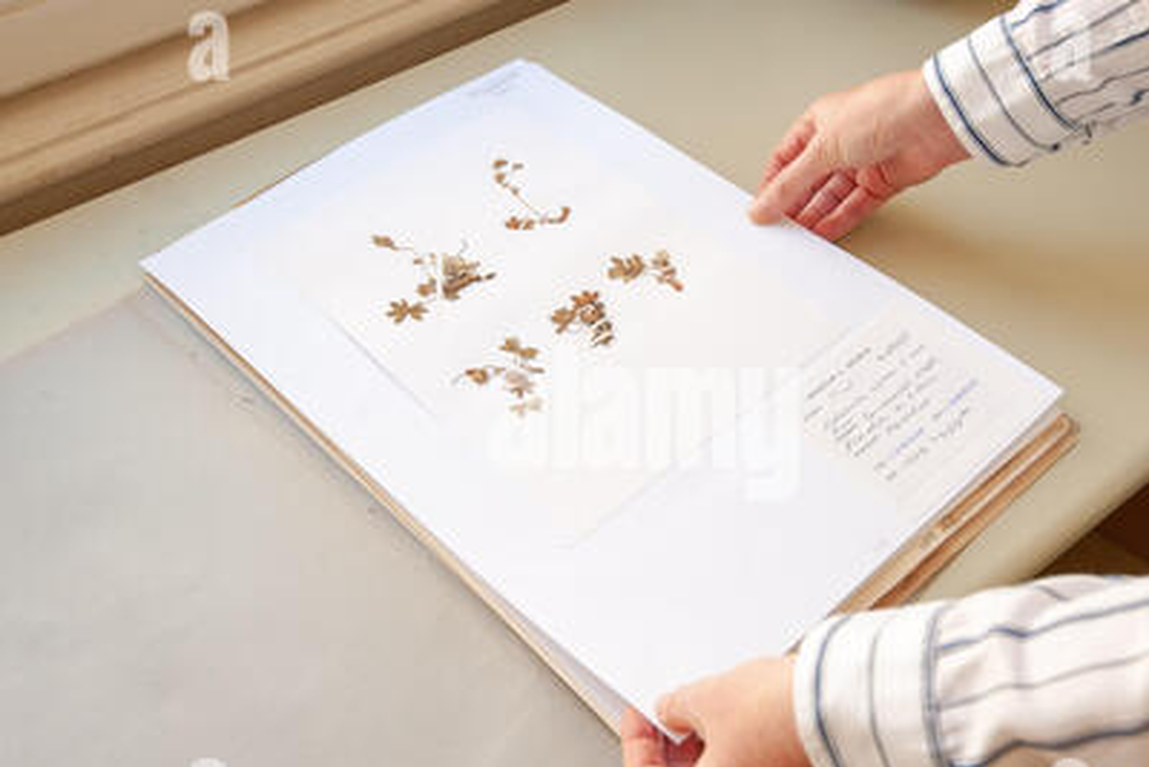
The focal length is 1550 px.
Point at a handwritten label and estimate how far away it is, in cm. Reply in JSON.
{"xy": [897, 403], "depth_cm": 73.3}
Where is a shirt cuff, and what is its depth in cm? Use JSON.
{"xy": [874, 716], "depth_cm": 62.3}
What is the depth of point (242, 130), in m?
0.884
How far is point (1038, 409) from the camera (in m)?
0.730
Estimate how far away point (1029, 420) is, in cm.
72.7
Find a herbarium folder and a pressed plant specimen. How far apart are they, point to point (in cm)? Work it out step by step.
Herbarium folder: at (610, 380), depth: about 74.2 cm
Pressed plant specimen: at (435, 280), depth: about 77.9 cm
Offset across the image: about 10.3 cm
Depth offset = 77.9 - 74.2 = 3.7 cm
Straight-line distance = sqrt(offset across the image^2 + depth offset^2) = sqrt(10.3^2 + 3.7^2) = 10.9 cm
